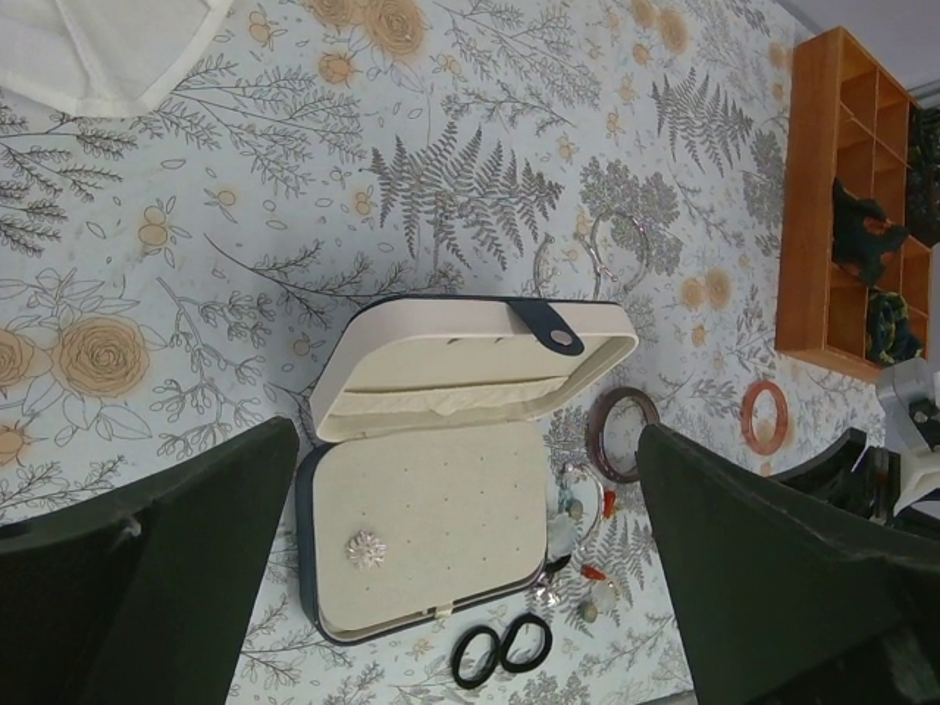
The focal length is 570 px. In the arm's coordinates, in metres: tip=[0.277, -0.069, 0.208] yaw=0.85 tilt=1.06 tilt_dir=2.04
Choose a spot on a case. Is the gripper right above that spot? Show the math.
Case: at (429, 397)
Going straight down, the gripper lands at: (264, 412)
Error right in the picture ≈ 0.075 m
Error up in the picture ≈ 0.009 m
Picture right, in the arm's axes = (cos(yaw), sin(yaw)) = (cos(0.85), sin(0.85)) = (0.660, 0.751)
Picture up, in the arm's axes = (-sin(yaw), cos(yaw)) = (-0.751, 0.660)
Move = error right · picture right + error up · picture up = 0.075 · (0.660, 0.751) + 0.009 · (-0.751, 0.660) = (0.043, 0.062) m
Target = tip + move = (0.277, -0.069) + (0.043, 0.062) = (0.320, -0.007) m
Distance to move = √(0.043² + 0.062²) = 0.075 m
Lined up (within 0.02 m)? 0.075 ≥ 0.02, so no
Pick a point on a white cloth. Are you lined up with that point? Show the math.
White cloth: at (85, 58)
Going straight down, the gripper lands at: (264, 412)
Error right in the picture ≈ -0.088 m
Error up in the picture ≈ 0.159 m
Picture right, in the arm's axes = (cos(yaw), sin(yaw)) = (cos(0.85), sin(0.85)) = (0.660, 0.751)
Picture up, in the arm's axes = (-sin(yaw), cos(yaw)) = (-0.751, 0.660)
Move = error right · picture right + error up · picture up = -0.088 · (0.660, 0.751) + 0.159 · (-0.751, 0.660) = (-0.177, 0.039) m
Target = tip + move = (0.277, -0.069) + (-0.177, 0.039) = (0.100, -0.030) m
Distance to move = √((-0.177)² + 0.039²) = 0.181 m
Lined up (within 0.02 m)? 0.181 ≥ 0.02, so no
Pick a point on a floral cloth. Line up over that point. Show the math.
Floral cloth: at (354, 153)
Going straight down, the gripper lands at: (264, 412)
Error right in the picture ≈ 0.048 m
Error up in the picture ≈ 0.156 m
Picture right, in the arm's axes = (cos(yaw), sin(yaw)) = (cos(0.85), sin(0.85)) = (0.660, 0.751)
Picture up, in the arm's axes = (-sin(yaw), cos(yaw)) = (-0.751, 0.660)
Move = error right · picture right + error up · picture up = 0.048 · (0.660, 0.751) + 0.156 · (-0.751, 0.660) = (-0.085, 0.139) m
Target = tip + move = (0.277, -0.069) + (-0.085, 0.139) = (0.192, 0.070) m
Distance to move = √((-0.085)² + 0.139²) = 0.163 m
Lined up before the move (within 0.02 m)? 0.163 ≥ 0.02, so no
